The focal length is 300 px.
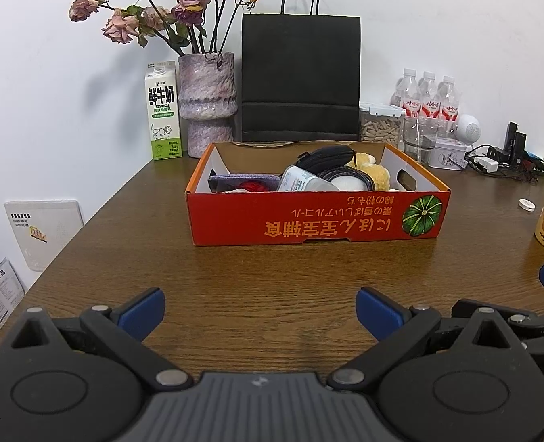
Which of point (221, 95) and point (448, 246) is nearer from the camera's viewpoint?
point (448, 246)

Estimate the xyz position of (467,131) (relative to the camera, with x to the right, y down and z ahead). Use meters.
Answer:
(0.531, -0.238, 0.663)

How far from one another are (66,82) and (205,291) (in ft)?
2.670

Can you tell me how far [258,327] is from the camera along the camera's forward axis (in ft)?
0.834

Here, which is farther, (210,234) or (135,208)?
(135,208)

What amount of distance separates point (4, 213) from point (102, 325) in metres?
1.323

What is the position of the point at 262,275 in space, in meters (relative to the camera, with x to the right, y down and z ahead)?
(-0.010, 0.058, 0.319)

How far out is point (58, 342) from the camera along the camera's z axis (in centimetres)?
6.3

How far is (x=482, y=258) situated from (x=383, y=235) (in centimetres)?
14.9

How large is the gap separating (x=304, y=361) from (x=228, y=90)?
22.36 inches

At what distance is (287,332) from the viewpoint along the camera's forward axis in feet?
0.816

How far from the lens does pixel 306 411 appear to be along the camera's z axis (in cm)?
4.9

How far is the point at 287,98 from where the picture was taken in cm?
61.0

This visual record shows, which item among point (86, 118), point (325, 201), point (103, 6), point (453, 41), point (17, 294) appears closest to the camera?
point (325, 201)

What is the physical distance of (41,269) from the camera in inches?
39.49

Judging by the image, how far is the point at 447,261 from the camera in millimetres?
329

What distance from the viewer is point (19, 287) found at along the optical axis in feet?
3.445

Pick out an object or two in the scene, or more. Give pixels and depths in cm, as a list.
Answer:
- yellow plush toy [375, 173]: 43.5 cm
- dark wood-grain table [264, 272]: 32.3 cm
- black zipped pouch [326, 155]: 41.0 cm
- white-and-green milk carton [163, 111]: 63.3 cm
